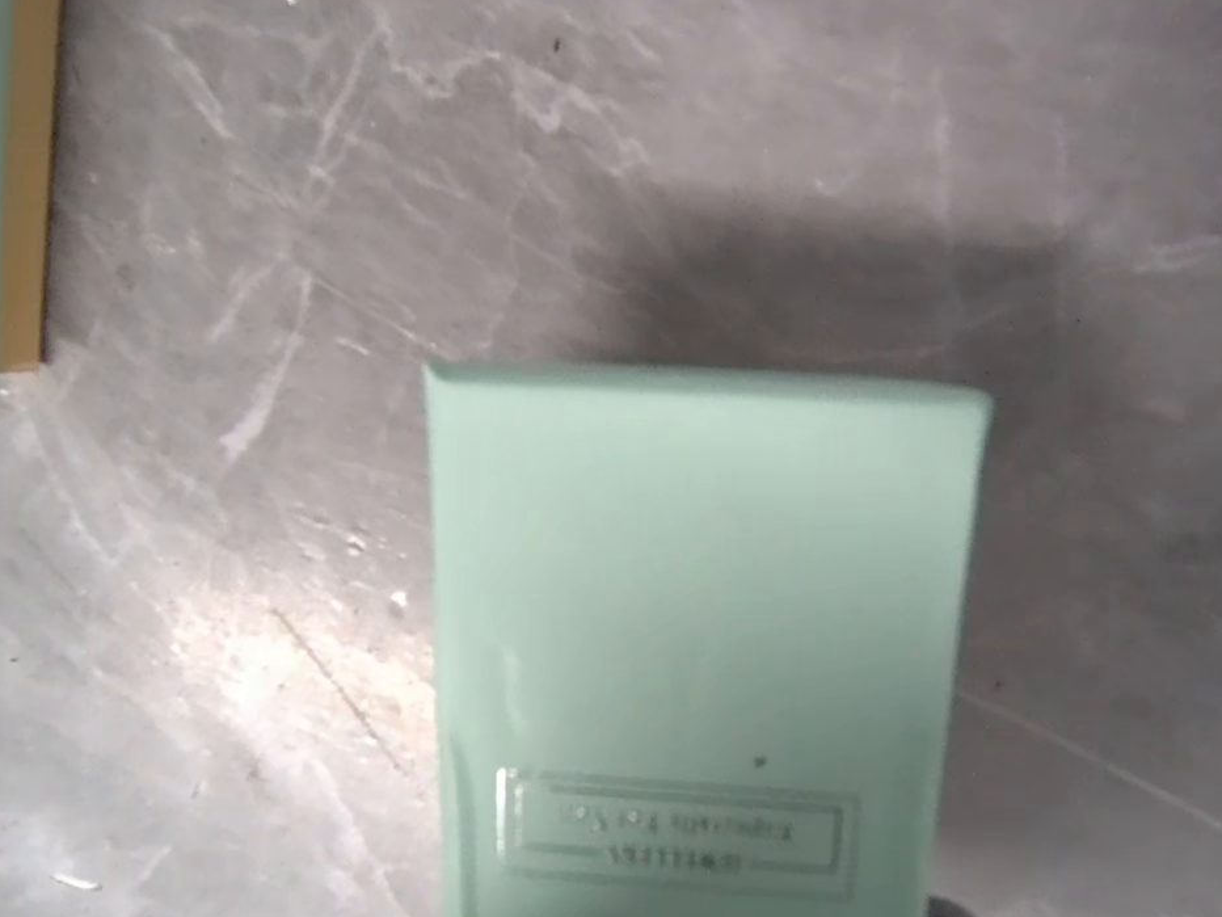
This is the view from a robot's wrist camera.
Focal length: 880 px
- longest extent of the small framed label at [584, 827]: 1.3 inches
